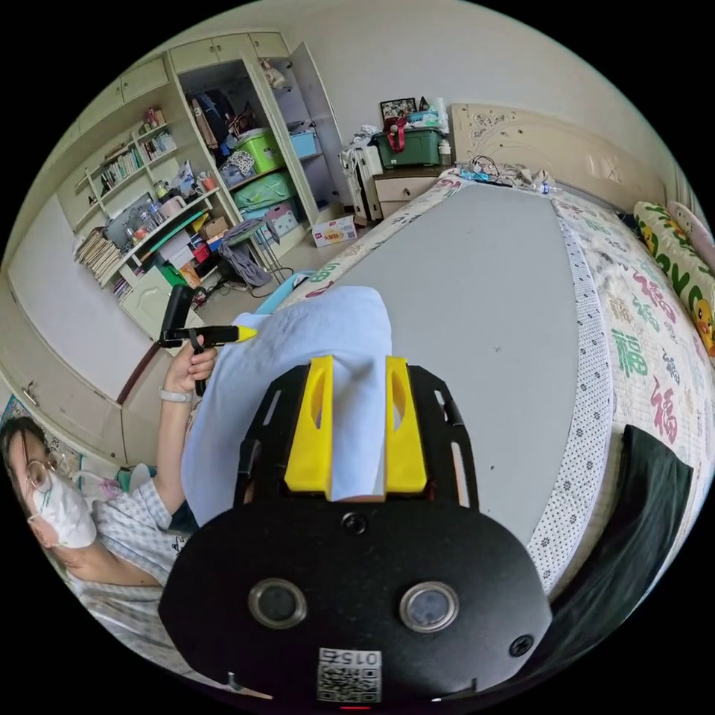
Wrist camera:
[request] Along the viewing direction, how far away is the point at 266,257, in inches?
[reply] 79.3
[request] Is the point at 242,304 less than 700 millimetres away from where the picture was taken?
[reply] nope
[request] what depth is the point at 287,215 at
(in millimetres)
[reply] 2152
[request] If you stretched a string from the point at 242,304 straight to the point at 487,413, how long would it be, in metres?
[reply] 2.137
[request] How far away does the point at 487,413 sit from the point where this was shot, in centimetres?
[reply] 22.8
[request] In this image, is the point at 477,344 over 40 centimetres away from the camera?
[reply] nope
